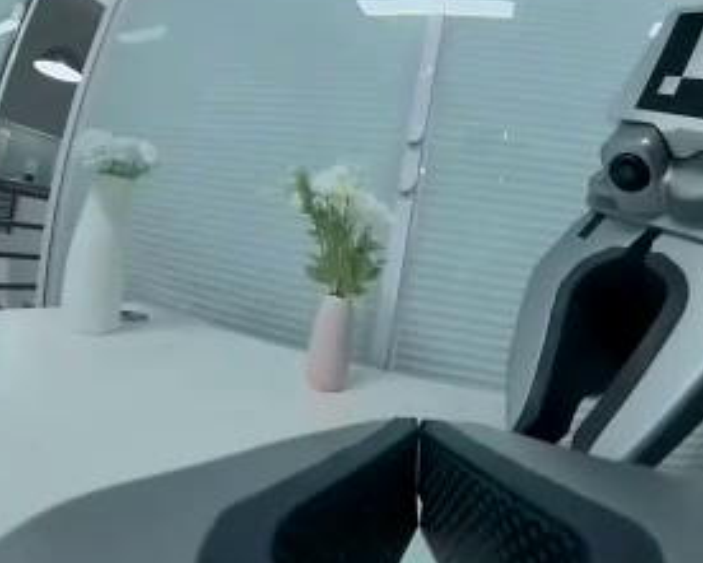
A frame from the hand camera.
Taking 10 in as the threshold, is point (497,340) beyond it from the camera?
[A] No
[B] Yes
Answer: B
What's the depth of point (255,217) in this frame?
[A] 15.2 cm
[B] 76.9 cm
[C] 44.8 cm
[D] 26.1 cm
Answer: B
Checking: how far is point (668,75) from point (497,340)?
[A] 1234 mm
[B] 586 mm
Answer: B
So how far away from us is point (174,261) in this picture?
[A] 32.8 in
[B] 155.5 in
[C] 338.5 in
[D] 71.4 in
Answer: A
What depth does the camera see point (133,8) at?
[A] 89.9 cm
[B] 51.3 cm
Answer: A
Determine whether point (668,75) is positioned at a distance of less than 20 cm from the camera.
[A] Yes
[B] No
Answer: A
